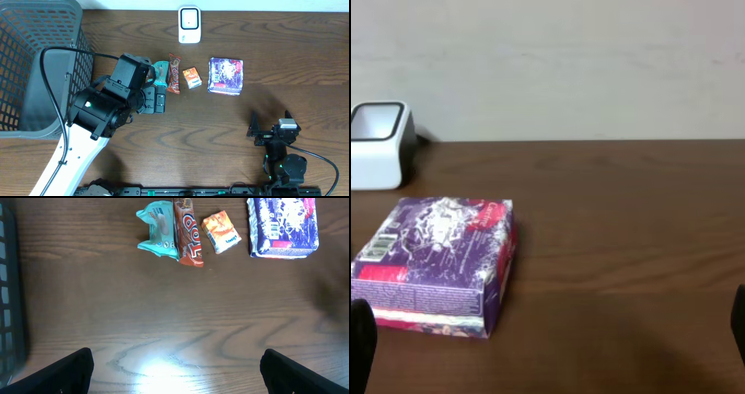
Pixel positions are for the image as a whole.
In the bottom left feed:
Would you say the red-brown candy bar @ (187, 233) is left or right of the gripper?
My answer: right.
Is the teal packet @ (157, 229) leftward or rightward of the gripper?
Confirmed: left.
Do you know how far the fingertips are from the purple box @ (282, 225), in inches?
14.0 in.
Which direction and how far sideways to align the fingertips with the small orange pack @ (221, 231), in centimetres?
9.0 cm right, roughly.
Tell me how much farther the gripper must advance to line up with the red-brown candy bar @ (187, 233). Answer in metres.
The red-brown candy bar @ (187, 233): 0.285 m.
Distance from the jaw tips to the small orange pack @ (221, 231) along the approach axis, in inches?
About 11.7 in along the axis.
